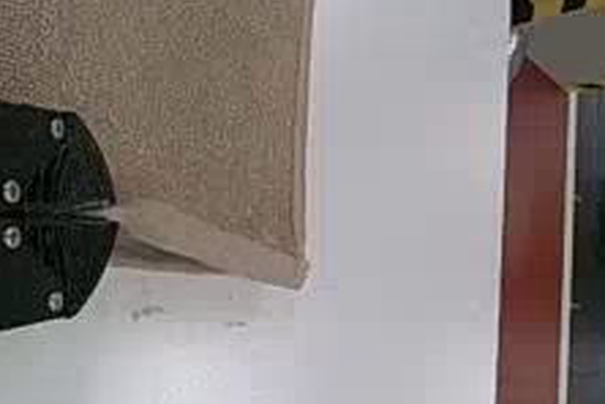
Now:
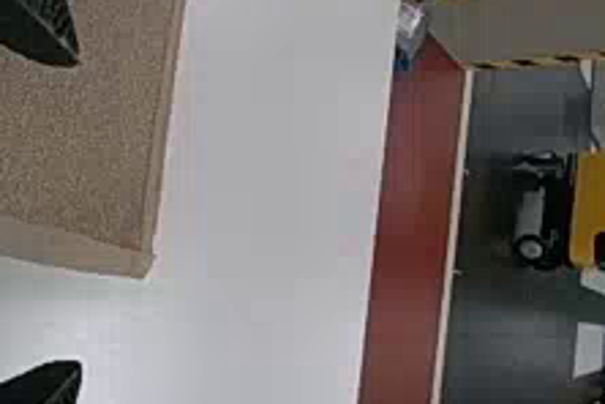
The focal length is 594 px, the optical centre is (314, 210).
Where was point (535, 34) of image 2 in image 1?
out of view
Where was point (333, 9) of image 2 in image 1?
[443, 25]
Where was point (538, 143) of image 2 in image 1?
out of view
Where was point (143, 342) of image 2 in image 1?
[258, 401]
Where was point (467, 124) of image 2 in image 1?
[574, 147]
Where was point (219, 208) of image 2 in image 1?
[334, 247]
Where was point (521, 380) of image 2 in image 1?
out of view
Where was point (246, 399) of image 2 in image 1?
out of view
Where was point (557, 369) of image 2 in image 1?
out of view
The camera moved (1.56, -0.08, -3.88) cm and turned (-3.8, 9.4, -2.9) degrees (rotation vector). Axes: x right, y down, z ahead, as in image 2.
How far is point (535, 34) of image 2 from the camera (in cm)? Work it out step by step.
Match in image 1: out of view, so can't triangulate
Estimated depth ≈ 246.5 cm
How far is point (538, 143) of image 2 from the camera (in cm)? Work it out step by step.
Match in image 1: out of view, so can't triangulate
Estimated depth ≈ 448.5 cm
